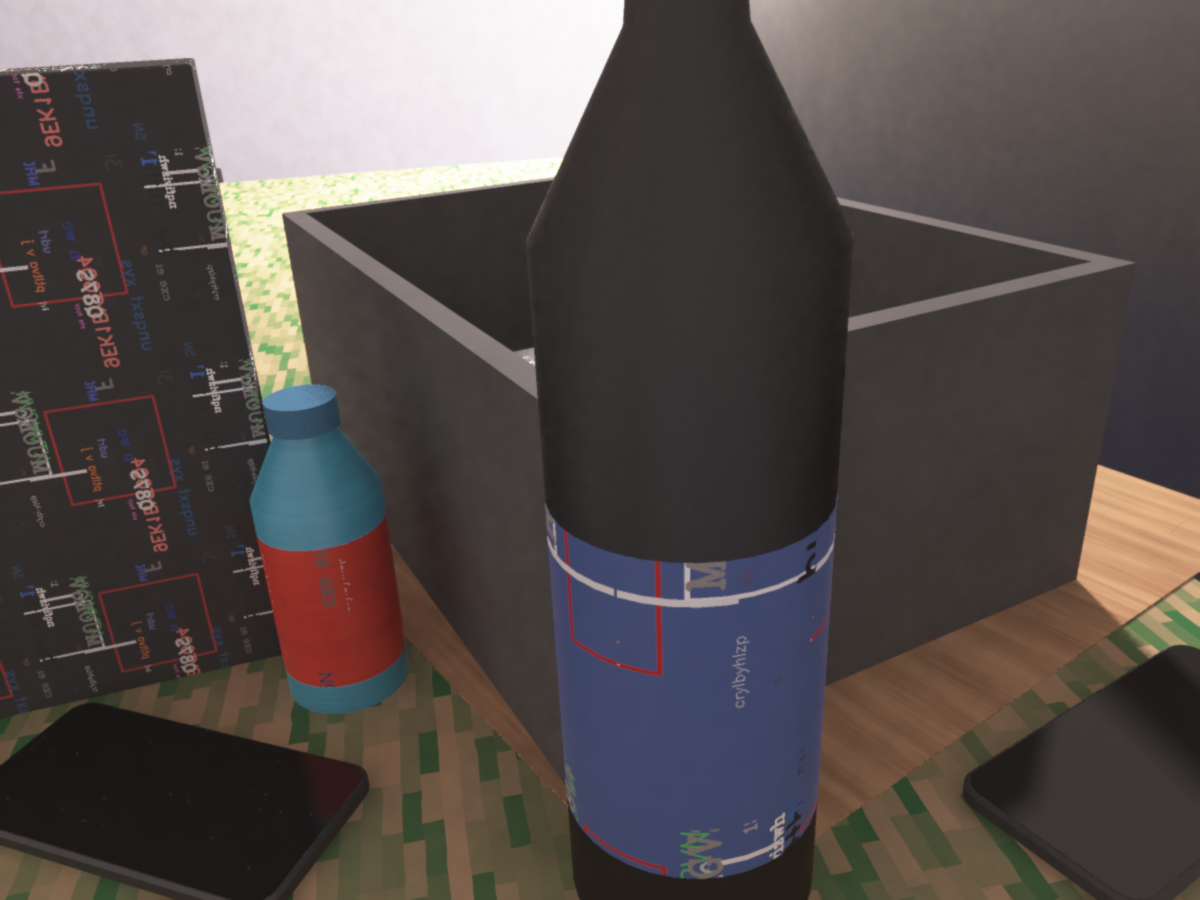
For the bottle at (x=327, y=557) versus the spot at pixel (x=601, y=742), the deeper object is the bottle at (x=327, y=557).
The range from the camera to the spot at pixel (x=1119, y=470) is 0.938 m.
Comparing how far the spot at pixel (x=548, y=621) and the spot at pixel (x=329, y=675) are from the camera, the nearer is the spot at pixel (x=548, y=621).
Of the spot at pixel (x=285, y=313) and the spot at pixel (x=1116, y=263), the one nearer the lens is the spot at pixel (x=1116, y=263).
The range from the camera to the spot at pixel (x=1029, y=3) is 0.983 m.
The bottle at (x=327, y=557) lies at a distance from the spot at pixel (x=548, y=621) of about 0.107 m.
